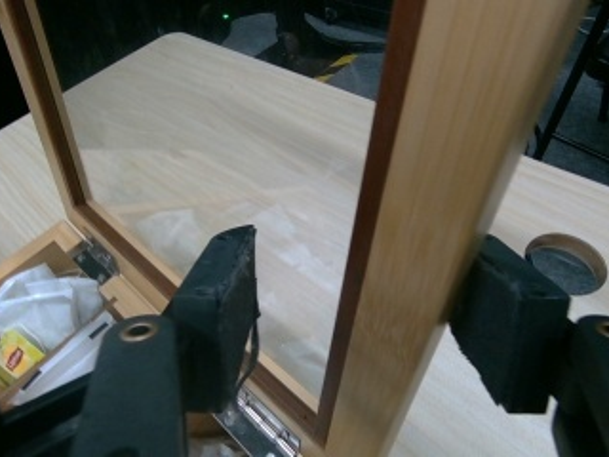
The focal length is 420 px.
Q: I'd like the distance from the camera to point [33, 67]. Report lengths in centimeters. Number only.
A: 19.0
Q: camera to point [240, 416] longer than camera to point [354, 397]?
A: yes
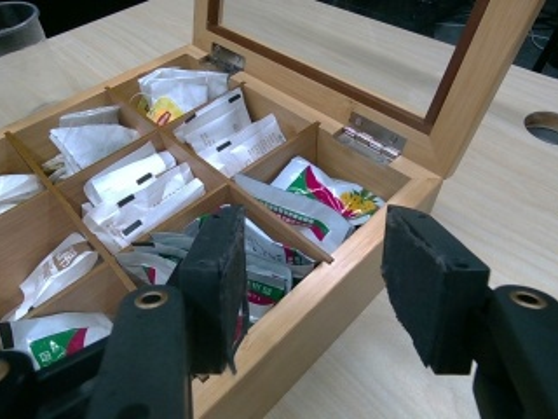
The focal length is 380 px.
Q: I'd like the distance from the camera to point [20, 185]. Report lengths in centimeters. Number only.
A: 22.2
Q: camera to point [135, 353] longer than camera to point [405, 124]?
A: no
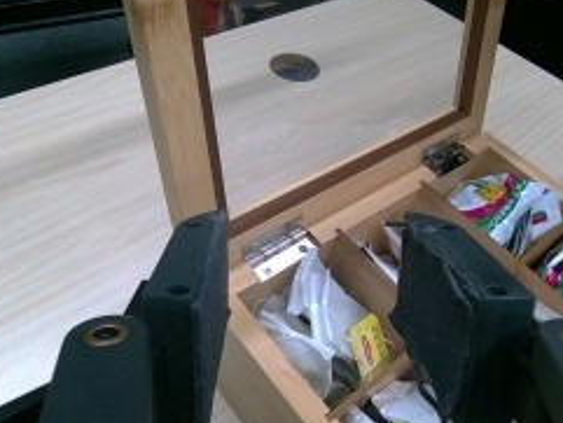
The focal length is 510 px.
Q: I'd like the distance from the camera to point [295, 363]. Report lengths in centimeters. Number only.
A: 21.8
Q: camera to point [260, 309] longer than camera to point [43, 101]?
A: no
